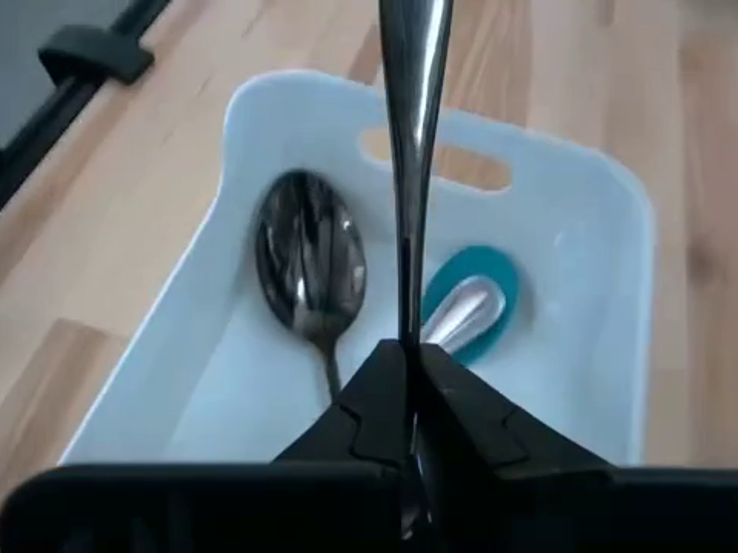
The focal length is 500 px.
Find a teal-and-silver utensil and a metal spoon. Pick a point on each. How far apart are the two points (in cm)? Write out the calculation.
Teal-and-silver utensil: at (465, 307), depth ≈ 20.3 cm
Metal spoon: at (311, 269), depth ≈ 19.5 cm
Gap in the image plane ≈ 6.4 cm
Depth gap = 20.3 - 19.5 = 0.8 cm
Distance = √(gap in the image plane² + depth gap²) = √(6.4² + 0.8²) = 6.4 cm
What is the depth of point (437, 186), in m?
0.20
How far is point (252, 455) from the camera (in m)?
0.18
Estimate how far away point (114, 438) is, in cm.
14.9
